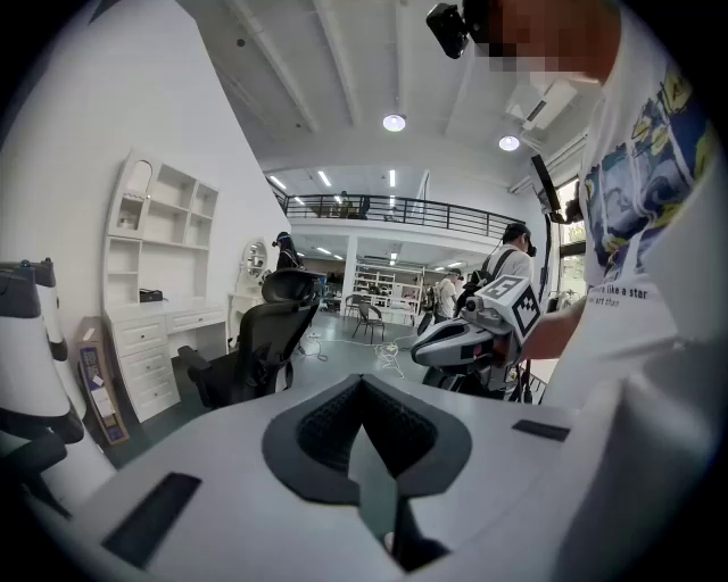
For the surface at x=280, y=174 and the chair at x=256, y=342, which is farther from the camera?
surface at x=280, y=174

Is the surface at x=358, y=224 more remote from the camera than the surface at x=413, y=180?
No.

Give the range difference of the surface at x=415, y=143 relative to the surface at x=253, y=265. Measure in feet. Leave out the unit.
6.0

the depth at the surface at x=371, y=188 in feet? Leave out the unit.
21.2

Could you estimate how far the surface at x=309, y=150 is from the camera in feet? Leave out the unit.
15.2

Report the point-to-point distance between the chair at x=256, y=342 and the surface at x=280, y=174. Measure in feet. Leave out the unit.
24.4

